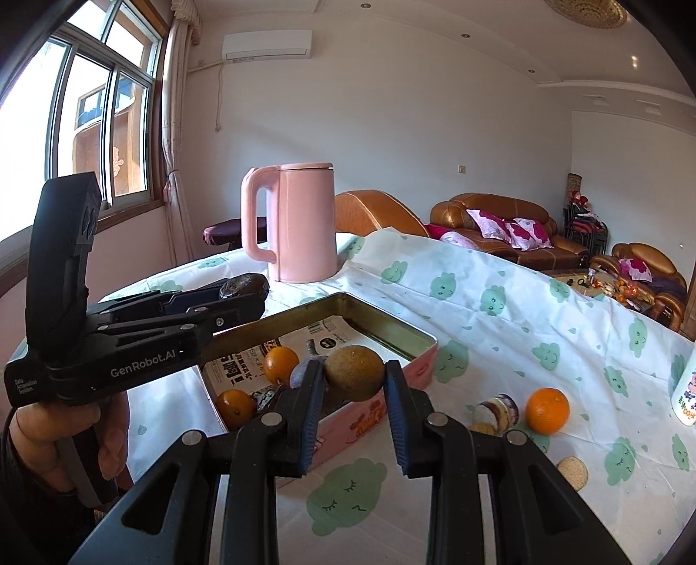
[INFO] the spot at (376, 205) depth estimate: 1.406 m.
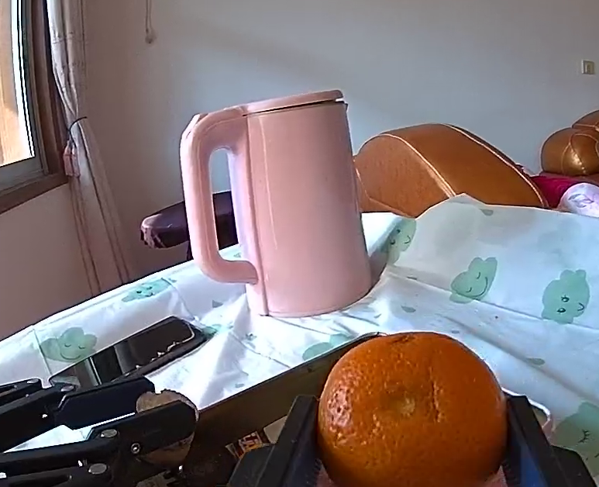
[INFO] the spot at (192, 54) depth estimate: 2.285 m.
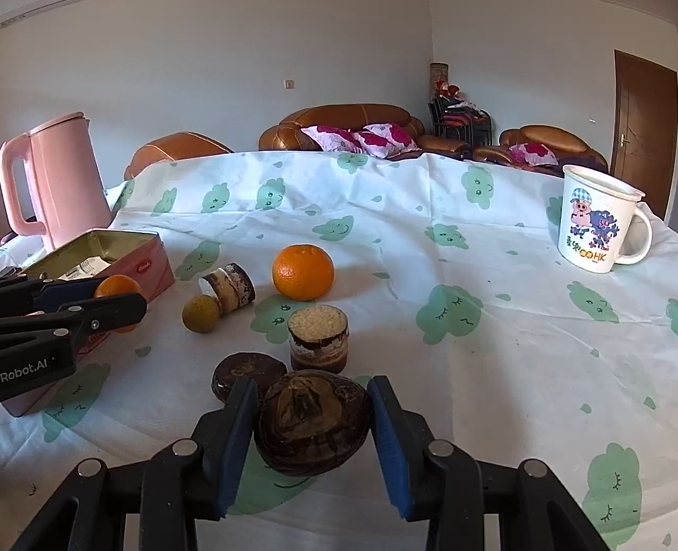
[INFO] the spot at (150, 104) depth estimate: 1.932 m.
